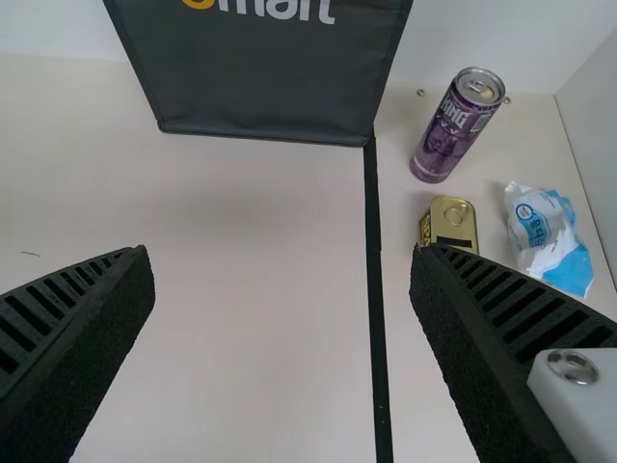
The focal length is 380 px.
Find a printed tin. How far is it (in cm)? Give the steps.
Position in the image: (450, 223)
Opposite edges: (421, 219), (476, 227)
Apparent span = sqrt((476 - 421)^2 + (227 - 219)^2) = 56 px
Real span ≈ 6.4 cm
Distance from the camera = focal length * real span / apparent span = 380 * 6.4 / 56 = 43.4 cm
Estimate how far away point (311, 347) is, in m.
0.418
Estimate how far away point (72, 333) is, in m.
0.074
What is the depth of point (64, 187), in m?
0.479
